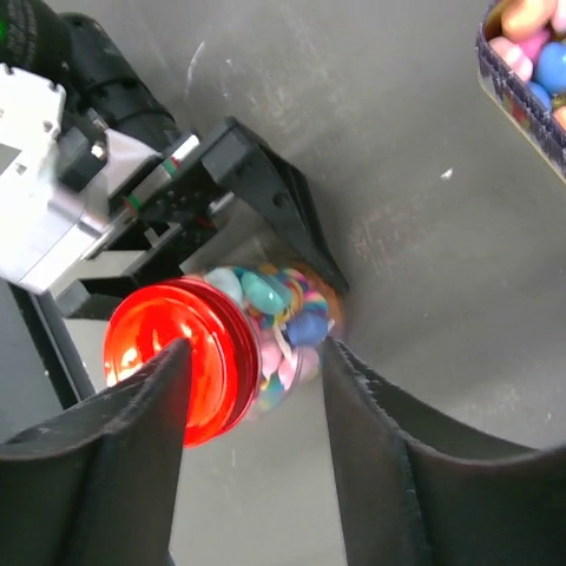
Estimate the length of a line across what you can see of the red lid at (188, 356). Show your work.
True size ≈ 6.2 cm
Opposite edges: (122, 304), (248, 404)
Apparent size = sqrt((248 - 122)^2 + (404 - 304)^2) = 161 px
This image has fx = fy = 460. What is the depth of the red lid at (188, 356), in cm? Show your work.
Distance = focal length * true size / apparent size = 460 * 6.2 / 161 = 17.7 cm
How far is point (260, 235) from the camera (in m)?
0.299
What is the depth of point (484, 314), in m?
0.249
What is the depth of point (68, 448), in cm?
6.5
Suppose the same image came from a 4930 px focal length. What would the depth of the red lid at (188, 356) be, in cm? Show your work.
Distance = focal length * true size / apparent size = 4930 * 6.2 / 161 = 189.9 cm
